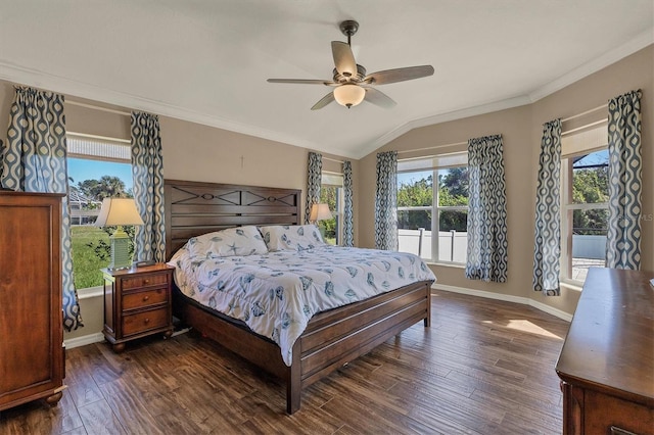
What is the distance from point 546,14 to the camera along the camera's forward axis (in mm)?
2580

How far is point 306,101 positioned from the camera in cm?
410

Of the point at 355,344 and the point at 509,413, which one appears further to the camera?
the point at 355,344

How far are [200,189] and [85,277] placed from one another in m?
1.51

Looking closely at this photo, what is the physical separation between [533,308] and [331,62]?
410 cm

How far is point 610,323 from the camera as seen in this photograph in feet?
3.30

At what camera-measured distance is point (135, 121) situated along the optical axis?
3.24m

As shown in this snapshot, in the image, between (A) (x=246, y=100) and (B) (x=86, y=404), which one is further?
(A) (x=246, y=100)

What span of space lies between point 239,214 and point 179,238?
2.81 ft

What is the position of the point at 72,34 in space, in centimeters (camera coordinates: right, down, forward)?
(-206, -148, 247)

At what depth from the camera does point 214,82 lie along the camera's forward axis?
132 inches

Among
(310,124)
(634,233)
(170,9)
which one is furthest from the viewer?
(310,124)

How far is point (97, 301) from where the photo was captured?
3133mm

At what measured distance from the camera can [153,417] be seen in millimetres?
1959

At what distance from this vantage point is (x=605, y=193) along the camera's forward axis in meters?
3.47

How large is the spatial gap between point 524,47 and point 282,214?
11.8 ft

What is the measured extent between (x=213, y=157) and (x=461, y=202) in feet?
13.0

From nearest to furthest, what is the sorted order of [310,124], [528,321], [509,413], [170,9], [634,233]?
[509,413], [170,9], [634,233], [528,321], [310,124]

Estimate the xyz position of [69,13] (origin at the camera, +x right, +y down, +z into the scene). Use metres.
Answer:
(-1.93, -1.53, 2.30)

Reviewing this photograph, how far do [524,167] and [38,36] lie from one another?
553 cm

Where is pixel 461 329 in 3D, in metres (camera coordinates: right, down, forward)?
(1.51, 1.26, 3.44)

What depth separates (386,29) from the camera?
273cm

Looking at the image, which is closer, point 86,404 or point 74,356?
point 86,404
